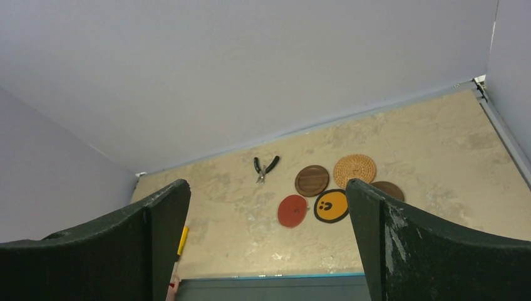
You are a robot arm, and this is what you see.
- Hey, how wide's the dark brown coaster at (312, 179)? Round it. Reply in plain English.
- Probably around 9 cm.
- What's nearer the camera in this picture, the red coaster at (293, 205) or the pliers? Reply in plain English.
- The red coaster, I think.
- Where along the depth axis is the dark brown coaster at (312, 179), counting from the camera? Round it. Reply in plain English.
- The dark brown coaster at (312, 179) sits about 69 cm away.
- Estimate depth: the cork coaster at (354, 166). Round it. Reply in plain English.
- That's 65 cm.
